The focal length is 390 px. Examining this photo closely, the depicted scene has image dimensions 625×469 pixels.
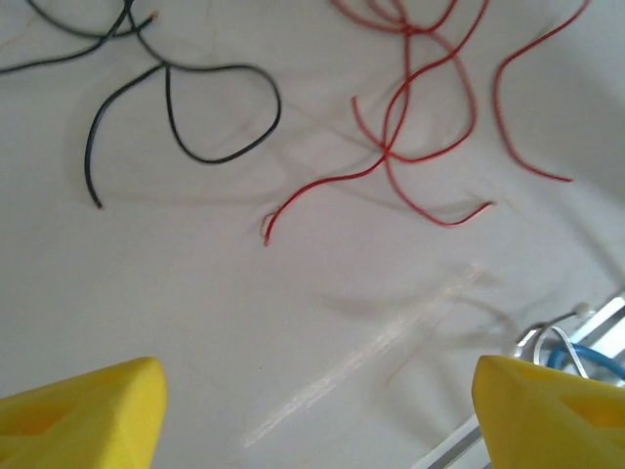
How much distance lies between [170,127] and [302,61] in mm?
107

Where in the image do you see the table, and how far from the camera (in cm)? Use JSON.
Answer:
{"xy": [293, 322], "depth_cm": 27.9}

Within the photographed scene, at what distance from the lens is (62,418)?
66 mm

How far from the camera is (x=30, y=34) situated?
0.839ft

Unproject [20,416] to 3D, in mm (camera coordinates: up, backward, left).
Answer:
(-33, -68, 53)

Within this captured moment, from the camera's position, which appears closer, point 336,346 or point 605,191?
point 336,346

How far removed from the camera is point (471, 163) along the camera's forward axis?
0.986 feet

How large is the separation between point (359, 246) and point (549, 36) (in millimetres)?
235

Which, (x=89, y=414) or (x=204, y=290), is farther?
(x=204, y=290)

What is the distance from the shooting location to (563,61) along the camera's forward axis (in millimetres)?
314

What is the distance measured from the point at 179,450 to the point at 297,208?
0.189 m

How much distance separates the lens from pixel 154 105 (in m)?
0.267

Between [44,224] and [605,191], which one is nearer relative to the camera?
[44,224]

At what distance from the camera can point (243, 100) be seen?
27.6cm

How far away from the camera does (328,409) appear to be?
0.923 ft

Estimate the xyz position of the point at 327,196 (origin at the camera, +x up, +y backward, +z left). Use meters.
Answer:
(0.027, -0.284, -0.011)

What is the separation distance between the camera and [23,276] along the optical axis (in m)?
0.253

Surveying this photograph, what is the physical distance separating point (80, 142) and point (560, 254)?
0.372 m
